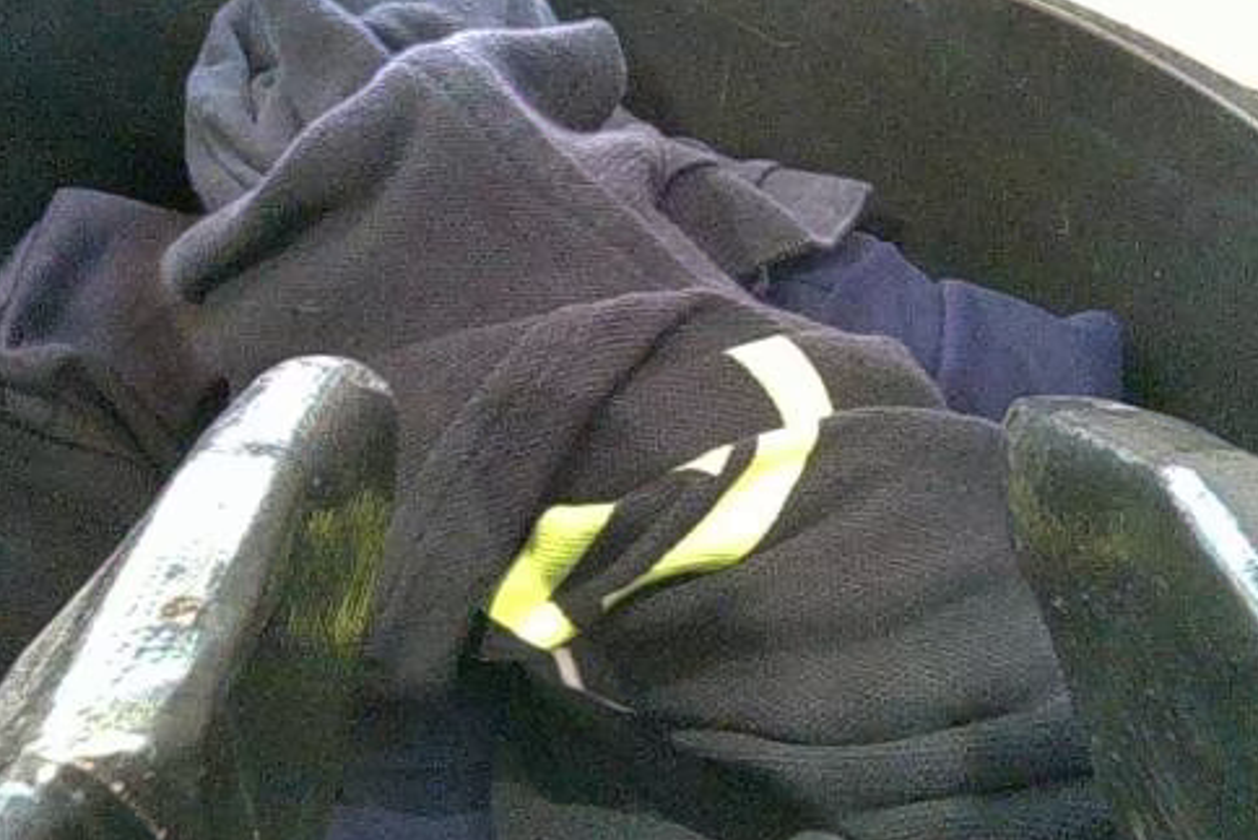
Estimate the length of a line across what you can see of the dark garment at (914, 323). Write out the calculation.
Real size ~ 7.9 cm
Endpoints: (771, 277), (1120, 389)
Size in pixels = sqrt((1120 - 771)**2 + (389 - 277)**2) = 367 px
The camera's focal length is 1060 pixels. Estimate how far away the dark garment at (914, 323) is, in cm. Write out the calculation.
Depth = focal length * real size / size in pixels = 1060 * 7.9 / 367 = 22.8 cm
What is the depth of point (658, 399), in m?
0.16
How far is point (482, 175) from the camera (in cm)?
18.0
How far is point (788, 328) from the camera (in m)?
0.18
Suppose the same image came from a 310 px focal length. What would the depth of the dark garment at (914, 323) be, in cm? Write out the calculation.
Depth = focal length * real size / size in pixels = 310 * 7.9 / 367 = 6.7 cm
